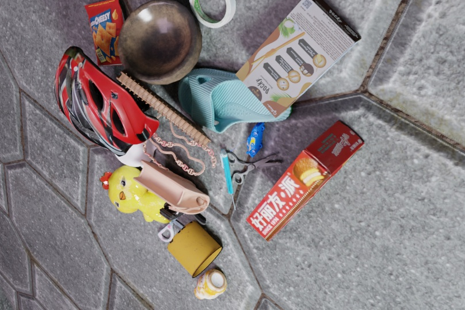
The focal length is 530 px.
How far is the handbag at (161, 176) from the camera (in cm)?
119.1
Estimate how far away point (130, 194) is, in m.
1.286
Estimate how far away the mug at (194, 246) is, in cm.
126.0
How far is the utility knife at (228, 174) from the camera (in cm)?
111.4
